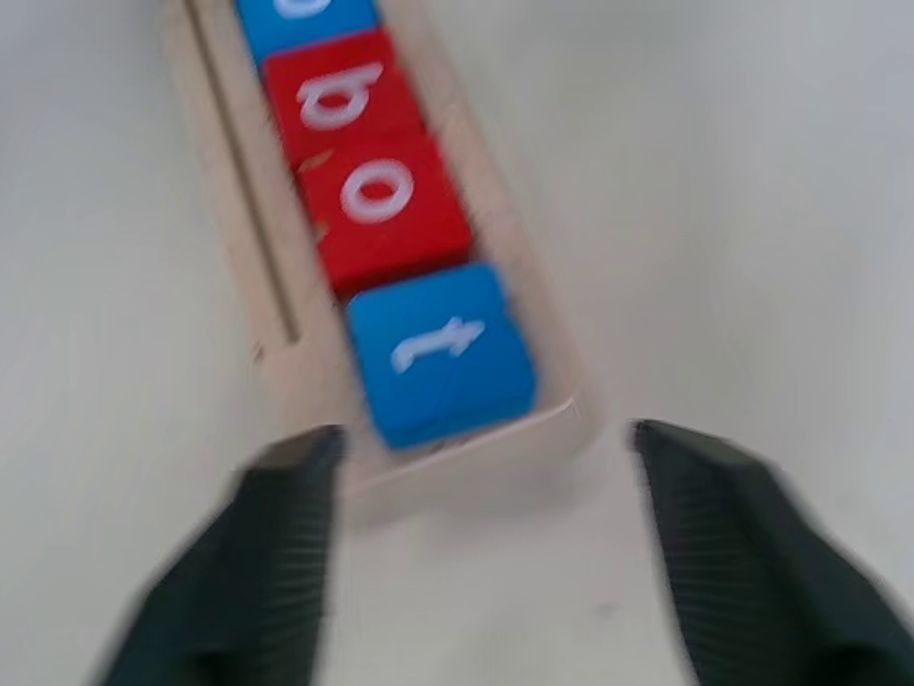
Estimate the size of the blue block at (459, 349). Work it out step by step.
Real size: about 2.9 cm
Endpoints: (363, 376), (519, 334)
Size in the image = sqrt((519 - 363)^2 + (376 - 334)^2) = 162 px
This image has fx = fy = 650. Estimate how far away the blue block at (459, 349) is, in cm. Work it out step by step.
Distance from the camera = focal length * real size / size in the image = 650 * 2.9 / 162 = 11.6 cm
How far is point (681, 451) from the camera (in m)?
0.088
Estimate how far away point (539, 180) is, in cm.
16.8
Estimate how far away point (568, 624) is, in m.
0.133
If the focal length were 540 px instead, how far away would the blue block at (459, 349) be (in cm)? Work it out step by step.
Distance from the camera = focal length * real size / size in the image = 540 * 2.9 / 162 = 9.7 cm
